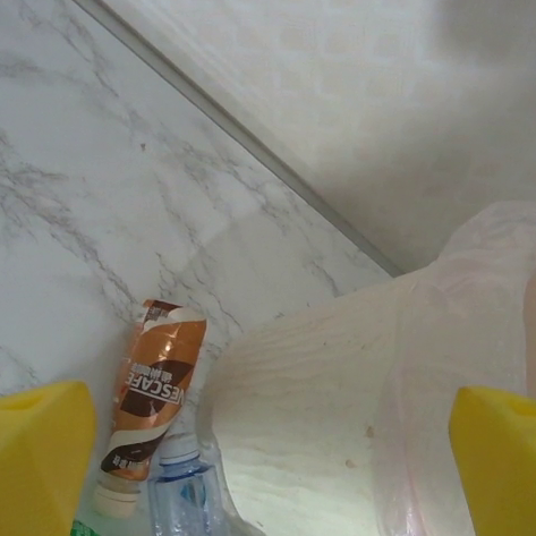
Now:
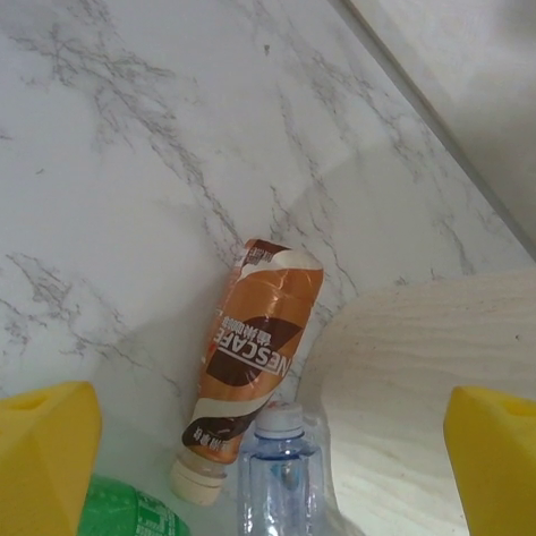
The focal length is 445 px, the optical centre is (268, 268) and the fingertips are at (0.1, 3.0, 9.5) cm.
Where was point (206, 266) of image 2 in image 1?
[106, 324]
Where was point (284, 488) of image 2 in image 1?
[185, 503]
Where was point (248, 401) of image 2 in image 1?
[156, 428]
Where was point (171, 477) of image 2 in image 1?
[93, 500]
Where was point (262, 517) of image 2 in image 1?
[169, 530]
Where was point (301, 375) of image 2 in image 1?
[199, 403]
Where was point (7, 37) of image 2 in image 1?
out of view
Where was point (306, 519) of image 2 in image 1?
[206, 526]
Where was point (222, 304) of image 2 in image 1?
[129, 353]
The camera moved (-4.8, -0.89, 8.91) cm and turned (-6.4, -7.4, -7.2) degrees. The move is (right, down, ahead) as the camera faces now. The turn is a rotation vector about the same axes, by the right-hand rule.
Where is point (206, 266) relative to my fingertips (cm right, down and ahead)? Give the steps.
In image 1: (106, 324)
Lens distortion: small
Corrected for the turn = (106, 324) rotated by (6.4, 7.4, 7.2) degrees = (167, 257)
Shift in x = 167 - 206 = -39 px
Pixels from centre = 167 - 268 = -101 px
Depth = (focal length * move right - pixels from centre * move ahead) / shift = (445 * (-4.8) - (-101) * 8.91) / (-39) = (-2136 - (-899.91)) / (-39) = -1236.09 / (-39) = 31.7 cm
Right of the camera = (x - centre x) * depth / focal length = (206 - 268) * 31.7 / 445 = -4.4 cm
Down from the camera = (y - centre y) * depth / focal length = (266 - 268) * 31.7 / 445 = -0.1 cm
From the fingertips = (right, down, depth) - fingertips = (-4.4, -0.1, 31.7) - (0.1, 3.0, 9.5) = (-4.5, -3.1, 22.2) cm
Is that point where the fingertips would close? no
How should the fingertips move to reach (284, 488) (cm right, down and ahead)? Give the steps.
In image 1: (185, 503)
Lens distortion: small
Corrected for the turn = (185, 503) rotated by (6.4, 7.4, 7.2) degrees = (222, 431)
Shift in x = 222 - 284 = -62 px
Pixels from centre = 222 - 268 = -46 px
Depth = (focal length * move right - pixels from centre * move ahead) / shift = (445 * (-4.8) - (-46) * 8.91) / (-62) = (-2136 - (-409.86)) / (-62) = -1726.14 / (-62) = 27.8 cm
Right of the camera = (x - centre x) * depth / focal length = (284 - 268) * 27.8 / 445 = 1.0 cm
Down from the camera = (y - centre y) * depth / focal length = (488 - 268) * 27.8 / 445 = 13.7 cm
From the fingertips = (right, down, depth) - fingertips = (1.0, 13.7, 27.8) - (0.1, 3.0, 9.5) = (0.9, 10.7, 18.3) cm
Is that point where the fingertips would close? no
